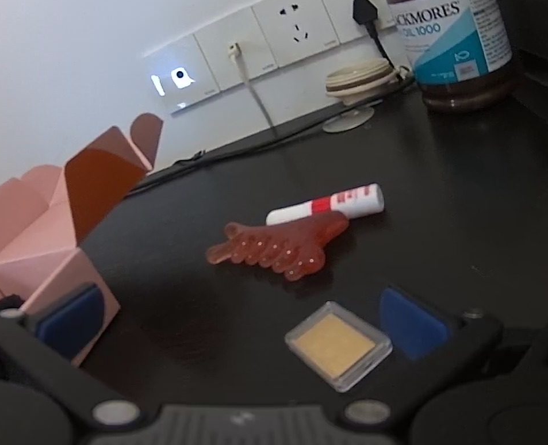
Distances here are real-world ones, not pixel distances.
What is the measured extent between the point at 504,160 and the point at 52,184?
446mm

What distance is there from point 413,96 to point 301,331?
0.32 meters

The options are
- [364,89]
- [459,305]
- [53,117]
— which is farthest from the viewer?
[53,117]

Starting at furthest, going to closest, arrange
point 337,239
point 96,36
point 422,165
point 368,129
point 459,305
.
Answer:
point 96,36
point 368,129
point 422,165
point 337,239
point 459,305

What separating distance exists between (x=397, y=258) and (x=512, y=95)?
0.21 meters

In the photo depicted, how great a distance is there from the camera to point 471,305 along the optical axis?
0.578ft

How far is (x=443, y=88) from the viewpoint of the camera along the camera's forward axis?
0.33m

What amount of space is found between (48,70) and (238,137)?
324mm

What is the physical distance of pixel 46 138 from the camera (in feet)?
2.06

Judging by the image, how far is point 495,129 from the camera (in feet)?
0.96

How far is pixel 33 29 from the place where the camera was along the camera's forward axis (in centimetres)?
53.3

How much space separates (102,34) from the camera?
1.732 feet

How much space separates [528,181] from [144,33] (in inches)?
19.76

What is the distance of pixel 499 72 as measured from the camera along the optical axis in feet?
1.01

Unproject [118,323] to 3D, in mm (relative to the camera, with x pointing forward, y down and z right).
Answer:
(286, 74, -110)

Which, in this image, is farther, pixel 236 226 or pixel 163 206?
pixel 163 206

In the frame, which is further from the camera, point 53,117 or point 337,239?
point 53,117

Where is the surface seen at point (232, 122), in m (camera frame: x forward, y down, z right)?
(0.566, -0.136, -0.056)

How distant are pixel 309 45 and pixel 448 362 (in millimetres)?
492

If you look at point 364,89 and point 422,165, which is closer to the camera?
point 422,165

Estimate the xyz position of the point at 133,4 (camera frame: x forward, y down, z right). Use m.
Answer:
(0.502, -0.294, -0.189)

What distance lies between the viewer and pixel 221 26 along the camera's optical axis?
500 millimetres

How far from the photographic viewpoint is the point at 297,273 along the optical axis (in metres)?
0.24
